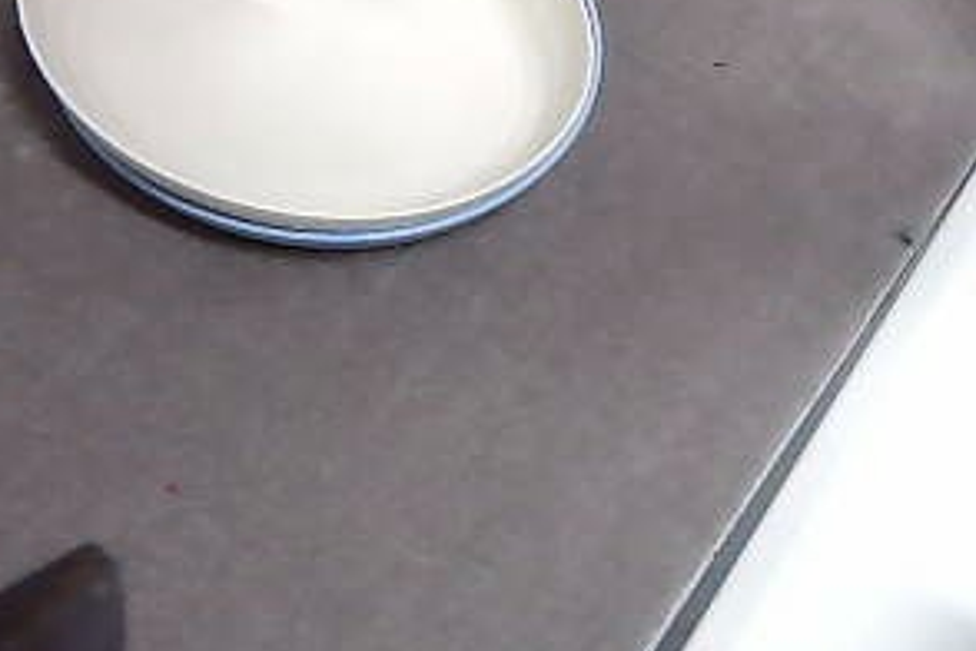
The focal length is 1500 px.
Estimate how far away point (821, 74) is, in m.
0.630
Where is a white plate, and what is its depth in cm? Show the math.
Pixel: (303, 64)
Edge pixels: (24, 34), (599, 34)
Size in pixels = 599 − 24 = 575 px
Physical size ≈ 20.3 cm
Distance from the camera = focal length × physical size ÷ size in pixels = 1500 × 20.3 ÷ 575 = 53.0 cm
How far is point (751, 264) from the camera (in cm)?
56.2
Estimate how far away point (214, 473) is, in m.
0.467
